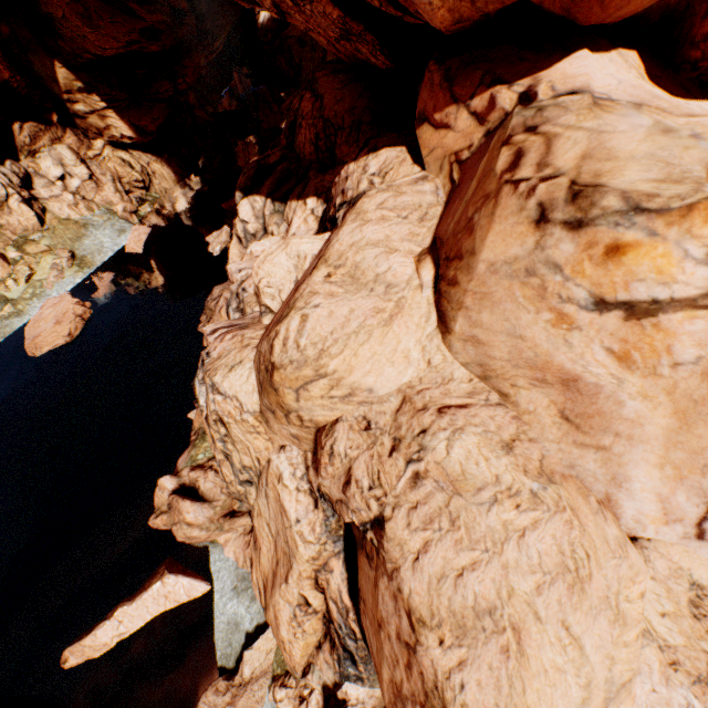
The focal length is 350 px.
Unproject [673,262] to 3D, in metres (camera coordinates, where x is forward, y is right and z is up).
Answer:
(4.77, 4.30, 1.23)

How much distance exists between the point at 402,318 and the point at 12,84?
35.4 meters

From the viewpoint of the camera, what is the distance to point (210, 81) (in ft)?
173

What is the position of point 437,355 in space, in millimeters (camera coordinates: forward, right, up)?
(7145, 1686, -33)

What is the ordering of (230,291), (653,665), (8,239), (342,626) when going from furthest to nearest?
(8,239)
(230,291)
(342,626)
(653,665)

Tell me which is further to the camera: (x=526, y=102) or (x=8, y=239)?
(x=8, y=239)

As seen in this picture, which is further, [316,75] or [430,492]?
[316,75]

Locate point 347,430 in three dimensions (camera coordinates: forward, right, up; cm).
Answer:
(689, -12, -150)

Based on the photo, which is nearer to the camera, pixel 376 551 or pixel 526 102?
pixel 376 551

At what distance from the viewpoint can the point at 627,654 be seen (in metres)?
4.41

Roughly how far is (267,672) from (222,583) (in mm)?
3111

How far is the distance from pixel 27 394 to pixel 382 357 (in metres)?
22.2

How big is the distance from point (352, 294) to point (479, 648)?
623 cm

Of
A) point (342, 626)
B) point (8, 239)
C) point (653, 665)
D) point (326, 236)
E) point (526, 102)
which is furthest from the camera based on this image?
point (8, 239)

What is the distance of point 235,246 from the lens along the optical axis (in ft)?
63.2

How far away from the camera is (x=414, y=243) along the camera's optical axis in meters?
8.44

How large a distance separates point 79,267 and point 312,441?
28159mm

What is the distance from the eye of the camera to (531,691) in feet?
13.7

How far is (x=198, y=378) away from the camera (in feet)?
37.1

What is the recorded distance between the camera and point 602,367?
5.47m

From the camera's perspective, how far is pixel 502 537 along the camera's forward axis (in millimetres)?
5004

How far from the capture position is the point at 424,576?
5.01m

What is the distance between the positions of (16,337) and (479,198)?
94.9ft
